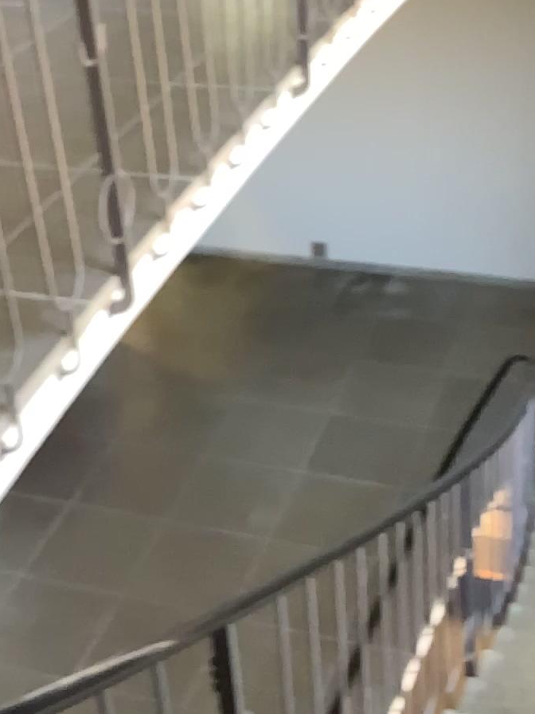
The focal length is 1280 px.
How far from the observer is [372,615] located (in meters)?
3.13

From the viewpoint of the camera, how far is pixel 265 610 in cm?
259

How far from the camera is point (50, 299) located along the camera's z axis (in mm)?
3115

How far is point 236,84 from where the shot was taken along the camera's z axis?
12.8 ft

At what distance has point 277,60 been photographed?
405 centimetres

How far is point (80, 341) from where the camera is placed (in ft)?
9.90

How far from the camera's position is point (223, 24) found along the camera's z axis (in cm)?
358

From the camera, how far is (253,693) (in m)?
2.60

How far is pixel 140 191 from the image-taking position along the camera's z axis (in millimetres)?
3576
